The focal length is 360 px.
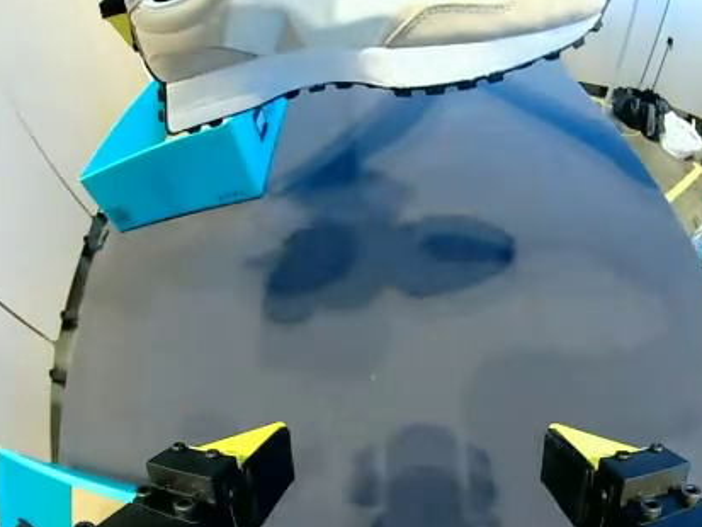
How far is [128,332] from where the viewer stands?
1.431 feet

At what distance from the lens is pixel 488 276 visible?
387 millimetres

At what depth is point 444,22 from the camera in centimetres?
13.8

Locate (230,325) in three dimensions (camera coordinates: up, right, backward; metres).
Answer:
(-0.071, -0.146, -0.410)

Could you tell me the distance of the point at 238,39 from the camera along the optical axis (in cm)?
15.6

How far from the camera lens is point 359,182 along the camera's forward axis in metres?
0.51

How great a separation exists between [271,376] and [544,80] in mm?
779

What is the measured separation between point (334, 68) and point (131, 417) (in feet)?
1.44

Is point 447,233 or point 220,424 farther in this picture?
point 447,233

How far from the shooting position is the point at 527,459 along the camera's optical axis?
10.53 inches

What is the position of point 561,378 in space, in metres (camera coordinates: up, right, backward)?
(-0.115, 0.210, -0.304)

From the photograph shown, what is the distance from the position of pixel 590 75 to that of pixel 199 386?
2.61 m

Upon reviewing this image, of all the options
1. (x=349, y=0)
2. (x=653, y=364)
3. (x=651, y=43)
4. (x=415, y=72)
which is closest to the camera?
(x=349, y=0)

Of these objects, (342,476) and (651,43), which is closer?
(342,476)

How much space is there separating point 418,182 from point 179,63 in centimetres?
37.6

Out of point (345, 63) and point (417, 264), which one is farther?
point (417, 264)

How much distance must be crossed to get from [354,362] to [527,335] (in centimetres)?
18.5

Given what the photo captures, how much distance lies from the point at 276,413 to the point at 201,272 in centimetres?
22.8

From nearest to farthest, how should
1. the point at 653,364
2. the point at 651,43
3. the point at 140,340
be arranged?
the point at 653,364 → the point at 140,340 → the point at 651,43

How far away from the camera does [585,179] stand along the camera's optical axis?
452 millimetres

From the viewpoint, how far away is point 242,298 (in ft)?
1.41

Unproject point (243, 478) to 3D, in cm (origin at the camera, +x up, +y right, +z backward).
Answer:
(-5.3, -3.0, -7.8)

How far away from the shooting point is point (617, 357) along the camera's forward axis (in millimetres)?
300
